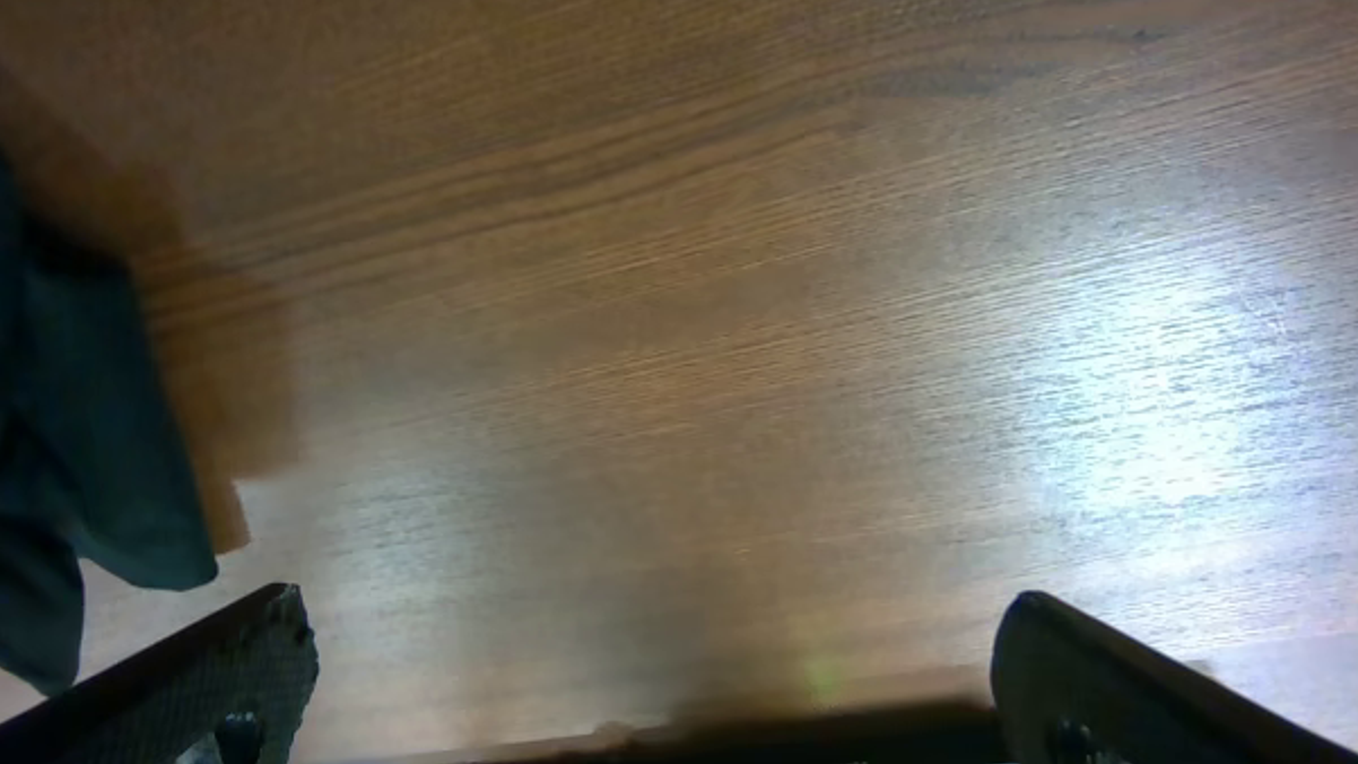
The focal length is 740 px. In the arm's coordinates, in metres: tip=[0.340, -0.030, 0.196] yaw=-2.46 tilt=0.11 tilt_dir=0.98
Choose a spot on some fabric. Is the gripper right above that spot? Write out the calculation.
Fabric: pixel (64, 473)
Where the gripper would land: (714, 209)
Offset right in the picture ≈ -0.292 m
Offset up in the picture ≈ -0.122 m
Picture right, in the arm's axes = (cos(yaw), sin(yaw)) = (cos(-2.46), sin(-2.46)) = (-0.777, -0.630)
Picture up, in the arm's axes = (-sin(yaw), cos(yaw)) = (0.630, -0.777)
Move = offset right · picture right + offset up · picture up = -0.292 · (-0.777, -0.630) + (-0.122) · (0.630, -0.777) = (0.150, 0.279) m
New position = tip + move = (0.340, -0.030) + (0.150, 0.279) = (0.490, 0.249) m
Length of the move = √(0.150² + 0.279²) = 0.317 m
Lined up (within 0.02 m)? 0.317 ≥ 0.02, so no
